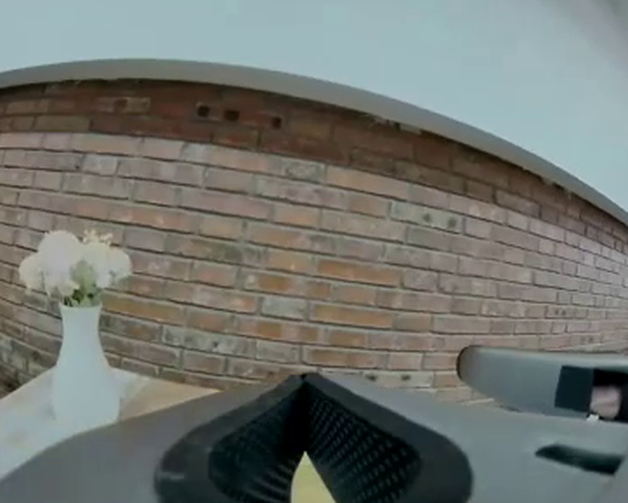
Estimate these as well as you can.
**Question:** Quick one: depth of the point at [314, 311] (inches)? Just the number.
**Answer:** 26.6

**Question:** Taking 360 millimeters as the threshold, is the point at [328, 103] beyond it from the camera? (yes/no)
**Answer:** Yes.

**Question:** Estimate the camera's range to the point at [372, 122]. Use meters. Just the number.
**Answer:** 0.681

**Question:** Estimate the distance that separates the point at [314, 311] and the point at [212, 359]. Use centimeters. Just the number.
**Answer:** 30.3

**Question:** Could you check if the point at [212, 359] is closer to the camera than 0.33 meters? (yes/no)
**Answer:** No.

